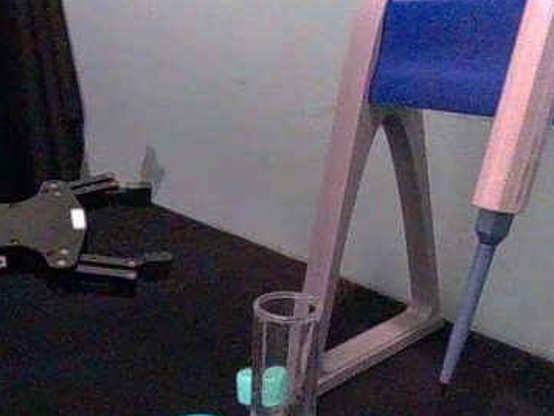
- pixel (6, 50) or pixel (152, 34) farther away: Pixel (6, 50).
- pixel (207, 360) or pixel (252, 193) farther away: Pixel (252, 193).
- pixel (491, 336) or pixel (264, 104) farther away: Pixel (264, 104).
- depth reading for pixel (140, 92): 33.5 inches.
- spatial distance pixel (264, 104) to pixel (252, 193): 4.3 inches.
